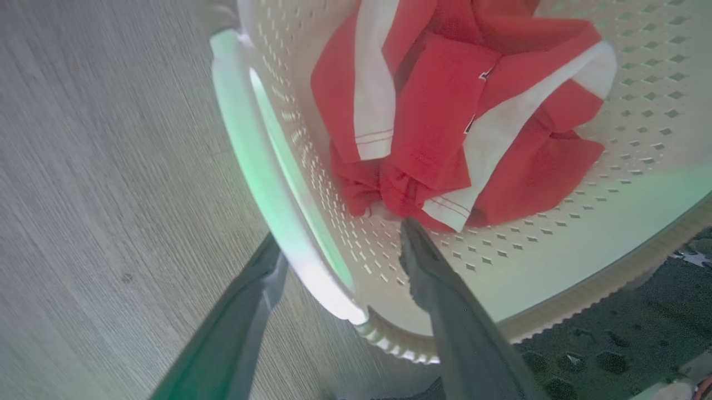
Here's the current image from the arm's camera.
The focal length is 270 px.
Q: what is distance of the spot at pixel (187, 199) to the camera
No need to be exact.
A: about 233mm
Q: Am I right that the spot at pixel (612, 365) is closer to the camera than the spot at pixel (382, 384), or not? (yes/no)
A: yes
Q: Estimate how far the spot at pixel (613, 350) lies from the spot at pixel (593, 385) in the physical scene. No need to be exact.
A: about 48mm
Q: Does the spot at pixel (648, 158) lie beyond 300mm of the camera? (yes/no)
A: no
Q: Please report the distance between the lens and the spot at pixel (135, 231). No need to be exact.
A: about 233mm
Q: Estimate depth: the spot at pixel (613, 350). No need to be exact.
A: about 264mm
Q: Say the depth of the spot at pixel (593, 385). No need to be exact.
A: about 245mm
